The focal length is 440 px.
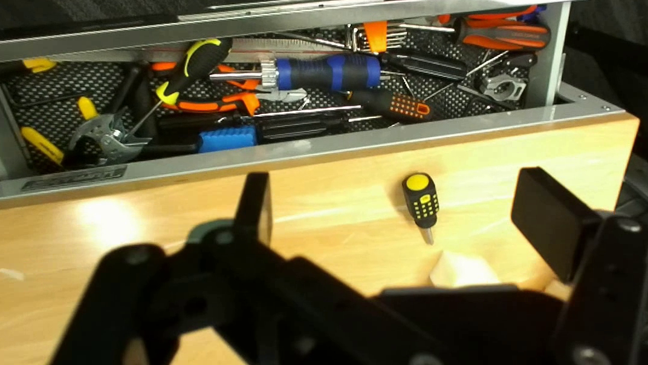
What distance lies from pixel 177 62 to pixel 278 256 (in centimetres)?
50.1

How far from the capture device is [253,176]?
14.9 cm

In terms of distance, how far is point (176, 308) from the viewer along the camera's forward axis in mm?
113

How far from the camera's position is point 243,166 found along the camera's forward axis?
1.768ft

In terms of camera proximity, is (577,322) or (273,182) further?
(273,182)

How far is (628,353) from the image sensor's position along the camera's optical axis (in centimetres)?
7.4

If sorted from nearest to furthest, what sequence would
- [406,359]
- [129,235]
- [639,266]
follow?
[406,359] < [639,266] < [129,235]

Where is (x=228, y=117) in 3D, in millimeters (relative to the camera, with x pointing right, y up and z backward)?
(-127, 87, -592)

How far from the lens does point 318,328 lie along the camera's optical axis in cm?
8.0

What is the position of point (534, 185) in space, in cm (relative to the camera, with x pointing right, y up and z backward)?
(7.1, -0.1, -14.7)

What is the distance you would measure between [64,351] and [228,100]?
0.53 meters

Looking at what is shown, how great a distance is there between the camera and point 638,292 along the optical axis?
8.3 centimetres

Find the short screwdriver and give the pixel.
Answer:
(422, 201)

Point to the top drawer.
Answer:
[285, 21]

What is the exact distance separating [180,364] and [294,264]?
2.056 feet

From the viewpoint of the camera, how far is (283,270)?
0.09 meters

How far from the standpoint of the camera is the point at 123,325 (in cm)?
8.4

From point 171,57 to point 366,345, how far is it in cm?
54.3

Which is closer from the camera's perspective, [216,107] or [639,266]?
[639,266]
